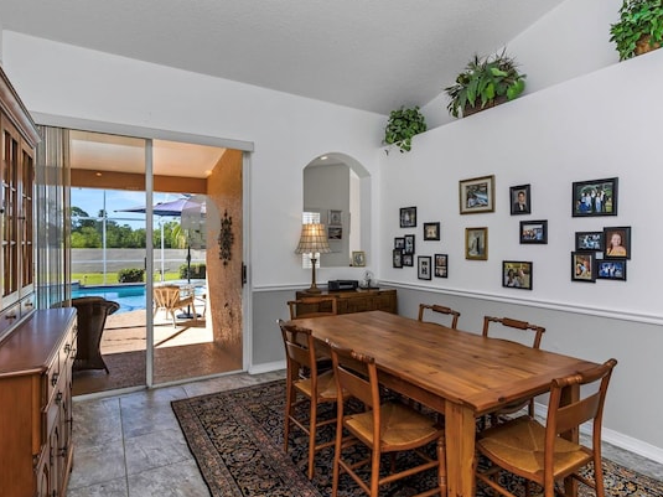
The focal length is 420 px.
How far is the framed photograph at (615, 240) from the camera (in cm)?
287.3
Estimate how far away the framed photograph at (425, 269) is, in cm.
455.1
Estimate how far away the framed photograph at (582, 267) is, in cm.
308.2
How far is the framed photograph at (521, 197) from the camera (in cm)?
350.6
